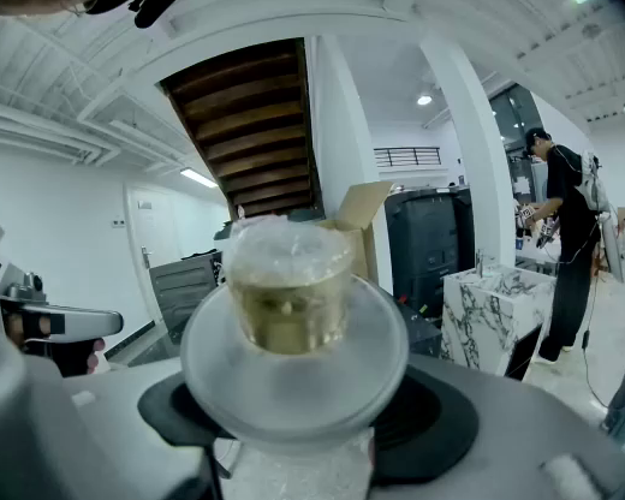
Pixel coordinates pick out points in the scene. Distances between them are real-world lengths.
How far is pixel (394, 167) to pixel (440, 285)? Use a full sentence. A string stretched from pixel (394, 167) to pixel (440, 285) would measure 22.1ft.
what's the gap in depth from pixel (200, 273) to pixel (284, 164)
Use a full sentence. The distance from the camera to pixel (284, 164) exceeds that to pixel (200, 273) by 4.2ft.
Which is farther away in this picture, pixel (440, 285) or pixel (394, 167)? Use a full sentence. Checking pixel (440, 285) against pixel (394, 167), the farther from the camera turns out to be pixel (394, 167).
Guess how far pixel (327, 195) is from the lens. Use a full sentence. Looking through the camera, pixel (327, 195) is about 7.9ft away.
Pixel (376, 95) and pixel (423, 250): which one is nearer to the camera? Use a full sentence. The nearer to the camera, of pixel (376, 95) and pixel (423, 250), is pixel (423, 250).
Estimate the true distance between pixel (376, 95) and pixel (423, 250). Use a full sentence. The segment joining pixel (376, 95) and pixel (423, 250) has a length of 20.9ft.
